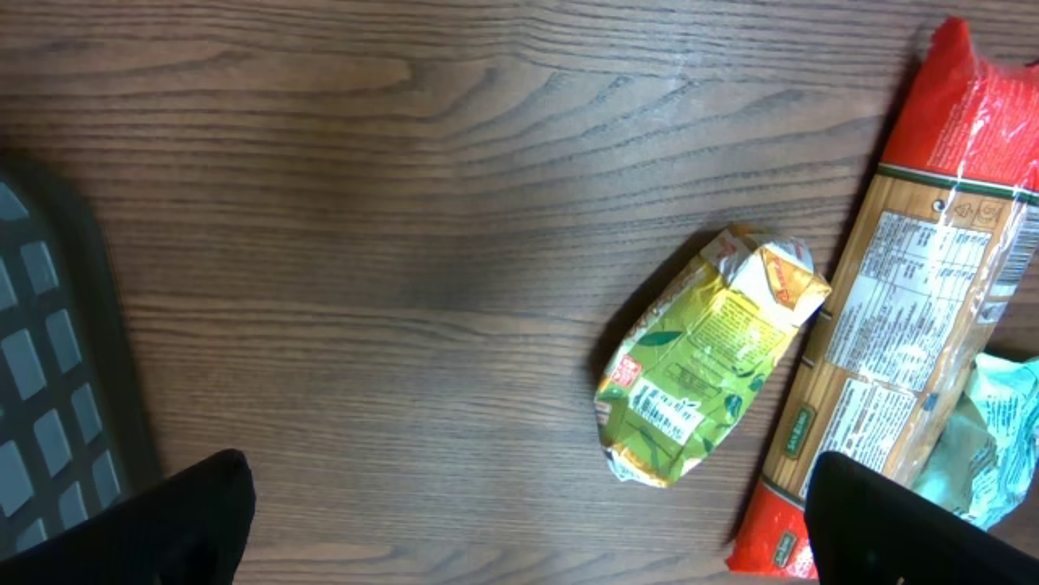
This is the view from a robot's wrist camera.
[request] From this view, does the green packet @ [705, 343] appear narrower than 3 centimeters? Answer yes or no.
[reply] No
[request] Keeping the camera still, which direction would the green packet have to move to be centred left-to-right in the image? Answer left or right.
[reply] Left
